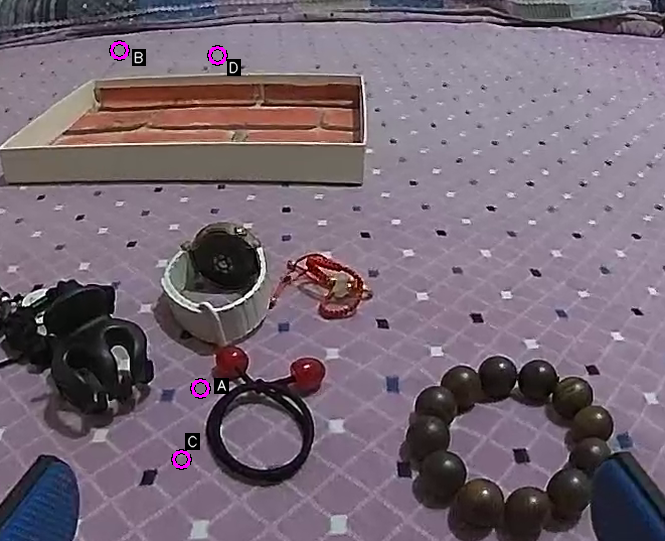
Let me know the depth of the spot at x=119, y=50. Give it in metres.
Roughly 1.044 m.
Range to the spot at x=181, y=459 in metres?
The camera is 0.253 m from the spot at x=181, y=459.
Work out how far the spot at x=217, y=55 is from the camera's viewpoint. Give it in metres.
I'd say 0.965 m.
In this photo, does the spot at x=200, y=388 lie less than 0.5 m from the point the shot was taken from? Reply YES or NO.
YES
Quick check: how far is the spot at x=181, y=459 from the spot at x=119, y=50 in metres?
The distance is about 0.982 m.
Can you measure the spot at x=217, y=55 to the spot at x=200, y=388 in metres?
0.795 m or so.
